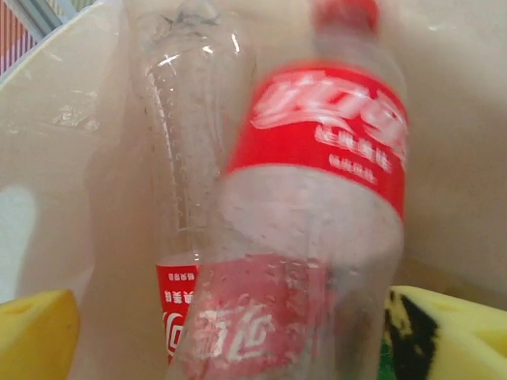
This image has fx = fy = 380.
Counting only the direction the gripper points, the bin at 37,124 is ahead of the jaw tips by 9 cm.
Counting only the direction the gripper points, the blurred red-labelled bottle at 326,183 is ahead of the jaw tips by 2 cm.
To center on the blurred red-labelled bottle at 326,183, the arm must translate right.
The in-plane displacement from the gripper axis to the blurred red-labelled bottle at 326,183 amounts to 3 cm right and 2 cm up.
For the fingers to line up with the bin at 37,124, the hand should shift 8 cm left.
